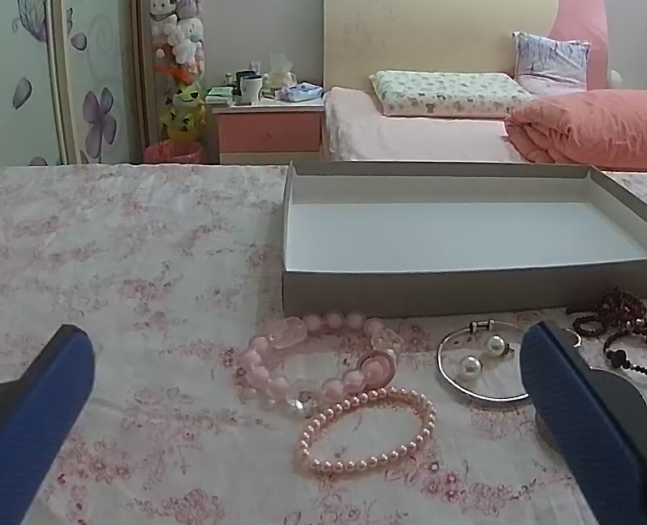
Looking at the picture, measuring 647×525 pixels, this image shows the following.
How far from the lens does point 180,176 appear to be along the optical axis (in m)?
0.541

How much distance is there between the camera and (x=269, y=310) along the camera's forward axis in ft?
1.082

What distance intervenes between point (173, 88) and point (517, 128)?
4.784 feet

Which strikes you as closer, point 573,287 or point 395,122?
point 573,287

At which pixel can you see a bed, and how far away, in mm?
[522, 119], 1580 mm

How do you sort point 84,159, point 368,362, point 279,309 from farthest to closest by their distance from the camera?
point 84,159
point 279,309
point 368,362

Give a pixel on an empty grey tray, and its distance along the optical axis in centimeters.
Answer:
(488, 286), 31.1 centimeters

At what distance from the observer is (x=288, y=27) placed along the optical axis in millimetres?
2181

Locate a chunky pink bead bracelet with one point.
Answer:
[313,361]

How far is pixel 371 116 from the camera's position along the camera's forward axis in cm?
189.5

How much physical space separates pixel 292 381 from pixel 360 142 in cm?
144.6

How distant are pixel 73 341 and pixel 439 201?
422 mm

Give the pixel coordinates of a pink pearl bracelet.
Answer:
(367, 432)

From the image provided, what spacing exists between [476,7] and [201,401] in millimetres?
2365

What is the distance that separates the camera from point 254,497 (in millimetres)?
205

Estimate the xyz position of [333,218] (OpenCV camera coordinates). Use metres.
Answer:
(0.009, -0.038, 0.446)

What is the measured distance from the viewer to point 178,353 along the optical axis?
0.943 ft

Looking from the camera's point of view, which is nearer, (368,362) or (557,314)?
(368,362)

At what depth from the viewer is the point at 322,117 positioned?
6.739 feet

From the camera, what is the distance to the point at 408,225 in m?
0.438

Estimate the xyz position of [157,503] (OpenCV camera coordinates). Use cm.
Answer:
(-7.0, 10.7, 19.7)
